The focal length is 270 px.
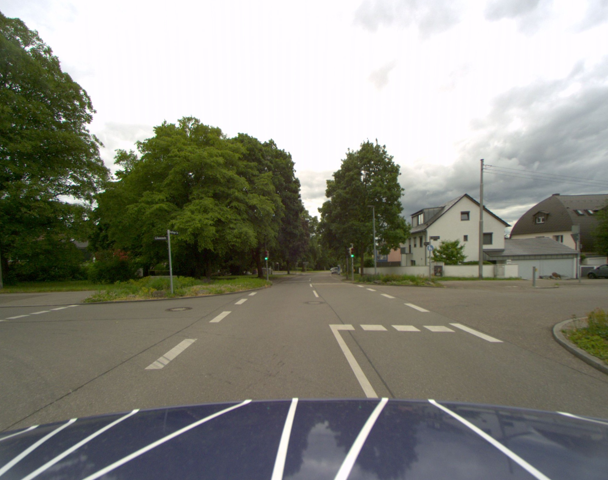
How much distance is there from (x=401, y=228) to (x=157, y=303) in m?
23.1

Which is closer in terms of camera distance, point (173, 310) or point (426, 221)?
point (173, 310)

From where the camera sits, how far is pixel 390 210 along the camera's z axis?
24.7 m

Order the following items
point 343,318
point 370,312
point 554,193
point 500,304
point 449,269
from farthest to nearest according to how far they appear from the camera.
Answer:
point 554,193 > point 449,269 > point 500,304 > point 370,312 > point 343,318

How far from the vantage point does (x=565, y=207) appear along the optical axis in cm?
3693

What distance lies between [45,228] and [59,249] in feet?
7.99

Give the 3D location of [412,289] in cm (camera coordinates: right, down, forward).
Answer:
(652, 302, 1609)

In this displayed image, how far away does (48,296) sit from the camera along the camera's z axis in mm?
12772

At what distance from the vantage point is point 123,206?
2207cm

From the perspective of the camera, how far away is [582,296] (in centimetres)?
1277

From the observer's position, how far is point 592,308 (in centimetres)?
978

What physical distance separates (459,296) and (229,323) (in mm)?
10701

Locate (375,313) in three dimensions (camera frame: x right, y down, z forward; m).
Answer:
(2.31, 2.40, 8.54)

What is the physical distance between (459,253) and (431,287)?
1044cm

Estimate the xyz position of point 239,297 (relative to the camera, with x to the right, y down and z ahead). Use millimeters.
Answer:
(-3144, 2802, 12502)

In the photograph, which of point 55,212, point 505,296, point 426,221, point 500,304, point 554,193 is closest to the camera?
point 500,304

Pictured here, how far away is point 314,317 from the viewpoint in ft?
25.9

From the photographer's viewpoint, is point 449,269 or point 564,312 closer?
point 564,312

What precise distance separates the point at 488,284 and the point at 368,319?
14.8 meters

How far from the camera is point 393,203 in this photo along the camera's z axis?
2507 centimetres

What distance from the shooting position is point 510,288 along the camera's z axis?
1592cm

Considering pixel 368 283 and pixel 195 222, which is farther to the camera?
pixel 368 283

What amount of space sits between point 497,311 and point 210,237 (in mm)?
16868
